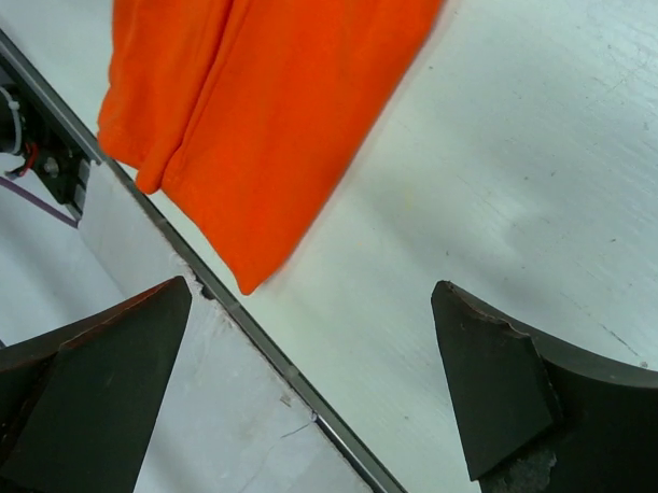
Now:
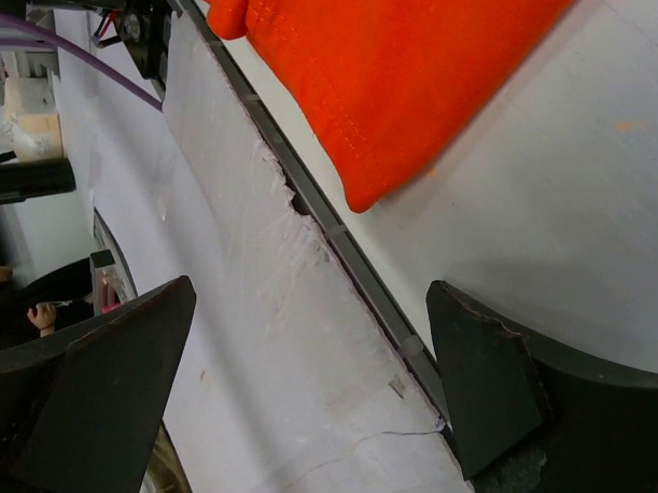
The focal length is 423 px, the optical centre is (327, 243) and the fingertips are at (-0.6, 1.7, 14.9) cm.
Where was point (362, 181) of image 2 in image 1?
[247, 275]
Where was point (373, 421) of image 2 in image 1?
[274, 432]
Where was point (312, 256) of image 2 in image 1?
[220, 326]
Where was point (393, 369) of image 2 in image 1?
[281, 389]
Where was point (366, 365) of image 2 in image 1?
[264, 392]
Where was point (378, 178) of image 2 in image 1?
[256, 274]
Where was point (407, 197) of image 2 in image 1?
[274, 282]
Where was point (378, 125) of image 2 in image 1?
[253, 244]
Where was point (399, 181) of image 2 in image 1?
[270, 271]
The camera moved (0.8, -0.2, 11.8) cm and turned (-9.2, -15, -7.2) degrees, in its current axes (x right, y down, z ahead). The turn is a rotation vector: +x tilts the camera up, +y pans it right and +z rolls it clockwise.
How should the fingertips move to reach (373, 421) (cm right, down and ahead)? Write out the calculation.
Same point in image 1: (274, 432)
Lens distortion: small
Without the rotation = (274, 432) rotated by (9.2, 15, 7.2) degrees = (367, 354)
Disparity in y = 354 - 421 = -67 px
Pixels from centre = 354 - 243 = 111 px
Depth = (focal length × move down - pixels from centre × move ahead) / disparity = (423 × (-0.2) - 111 × 11.8) / (-67) = (-84.6 - 1309.8) / (-67) = -1394.4 / (-67) = 20.8 cm
Right of the camera = (x - centre x) × depth / focal length = (373 - 327) × 20.8 / 423 = 2.3 cm
Down from the camera = (y - centre y) × depth / focal length = (421 - 243) × 20.8 / 423 = 8.8 cm
From the fingertips = (right, down, depth) - fingertips = (2.3, 8.8, 20.8) - (-0.6, 1.7, 14.9) = (2.9, 7.1, 5.9) cm
If I closed now, would that point be between the fingertips? no
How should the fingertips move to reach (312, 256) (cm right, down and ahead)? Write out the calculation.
Same point in image 1: (220, 326)
Lens distortion: small, but the parallax is too slight for a reliable depth
Estimated depth ≈ 20.9 cm
Right of the camera = (x - centre x) × depth / focal length = (312 - 327) × 20.9 / 423 = -0.7 cm
Down from the camera = (y - centre y) × depth / focal length = (256 - 243) × 20.9 / 423 = 0.6 cm
From the fingertips = (right, down, depth) - fingertips = (-0.7, 0.6, 20.9) - (-0.6, 1.7, 14.9) = (-0.1, -1.1, 6.0) cm
If I closed now, would that point be between the fingertips? no
